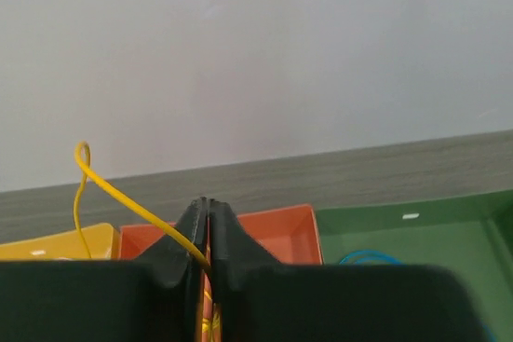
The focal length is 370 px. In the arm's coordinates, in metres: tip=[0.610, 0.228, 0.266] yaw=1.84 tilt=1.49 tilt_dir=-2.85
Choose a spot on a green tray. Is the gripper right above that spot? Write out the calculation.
Green tray: at (462, 234)
Going straight down, the gripper lands at: (257, 330)
Error right in the picture: about 0.207 m
Error up in the picture: about 0.082 m
Picture right, in the arm's axes = (cos(yaw), sin(yaw)) = (cos(1.84), sin(1.84)) = (-0.266, 0.964)
Picture up, in the arm's axes = (-sin(yaw), cos(yaw)) = (-0.964, -0.266)
Move = error right * picture right + error up * picture up = 0.207 * (-0.266, 0.964) + 0.082 * (-0.964, -0.266) = (-0.134, 0.178) m
New position = tip + move = (0.610, 0.228) + (-0.134, 0.178) = (0.476, 0.406) m
Distance to move = sqrt((-0.134)^2 + 0.178^2) = 0.223 m
Lined up (within 0.02 m)? 0.223 >= 0.02, so no
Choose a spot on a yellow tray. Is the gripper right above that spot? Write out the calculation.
Yellow tray: at (64, 245)
Going straight down, the gripper lands at: (257, 330)
Error right in the picture: about -0.190 m
Error up in the picture: about 0.076 m
Picture right, in the arm's axes = (cos(yaw), sin(yaw)) = (cos(1.84), sin(1.84)) = (-0.266, 0.964)
Picture up, in the arm's axes = (-sin(yaw), cos(yaw)) = (-0.964, -0.266)
Move = error right * picture right + error up * picture up = -0.190 * (-0.266, 0.964) + 0.076 * (-0.964, -0.266) = (-0.023, -0.203) m
New position = tip + move = (0.610, 0.228) + (-0.023, -0.203) = (0.587, 0.025) m
Distance to move = sqrt((-0.023)^2 + (-0.203)^2) = 0.204 m
Lined up (within 0.02 m)? 0.204 >= 0.02, so no
